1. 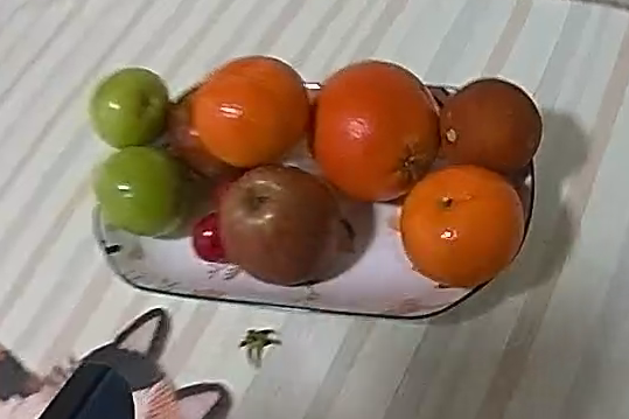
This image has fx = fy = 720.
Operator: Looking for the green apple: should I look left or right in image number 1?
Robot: left
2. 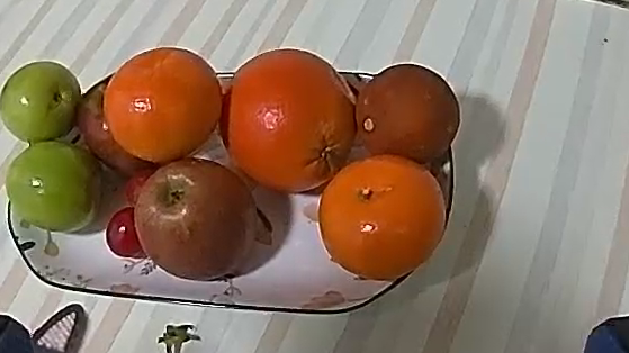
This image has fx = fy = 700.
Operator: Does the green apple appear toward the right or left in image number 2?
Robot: left
